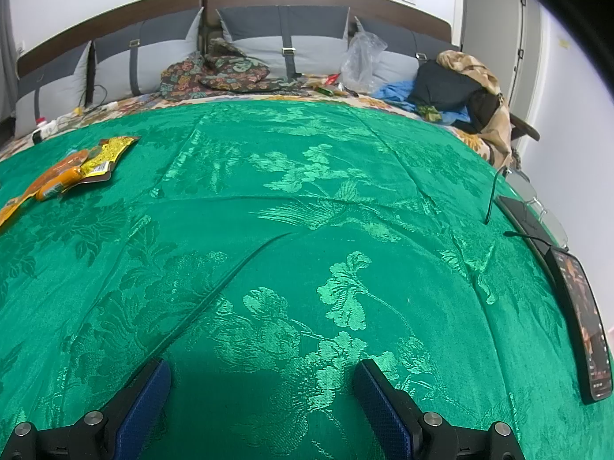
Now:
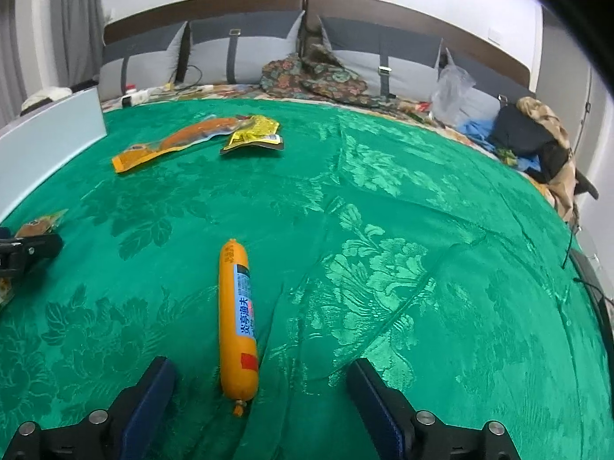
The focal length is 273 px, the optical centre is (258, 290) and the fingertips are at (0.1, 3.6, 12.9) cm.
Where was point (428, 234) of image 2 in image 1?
[238, 233]
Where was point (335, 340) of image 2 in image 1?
[88, 389]
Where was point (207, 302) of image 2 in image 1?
[17, 358]
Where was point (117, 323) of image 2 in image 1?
out of view
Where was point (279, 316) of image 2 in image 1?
[54, 367]
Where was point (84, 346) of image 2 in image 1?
out of view
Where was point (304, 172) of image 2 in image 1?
[126, 195]
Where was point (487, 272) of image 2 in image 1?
[327, 262]
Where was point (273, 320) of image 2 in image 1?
[50, 371]
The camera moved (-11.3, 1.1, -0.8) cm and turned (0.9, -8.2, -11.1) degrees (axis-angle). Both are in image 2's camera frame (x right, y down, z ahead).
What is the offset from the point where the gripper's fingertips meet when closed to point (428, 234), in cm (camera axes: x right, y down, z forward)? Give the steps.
In image 1: (238, 233)
Lens distortion: too large to triangulate
Depth by eye ≈ 18.2 cm
Right of the camera ≈ 13.5 cm
Down from the camera ≈ -4.5 cm
From the fingertips = (right, down, depth) - fingertips = (13.5, -4.5, 18.2) - (0.1, 3.6, 12.9) = (13.4, -8.1, 5.3) cm
Between the fingers? no
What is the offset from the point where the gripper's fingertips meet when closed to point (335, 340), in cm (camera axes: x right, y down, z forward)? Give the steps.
In image 1: (88, 389)
Lens distortion: too large to triangulate
Depth by eye ≈ 12.9 cm
Right of the camera ≈ 3.8 cm
Down from the camera ≈ 2.5 cm
From the fingertips = (right, down, depth) - fingertips = (3.8, 2.5, 12.9) - (0.1, 3.6, 12.9) = (3.7, -1.1, 0.0) cm
Between the fingers? maybe
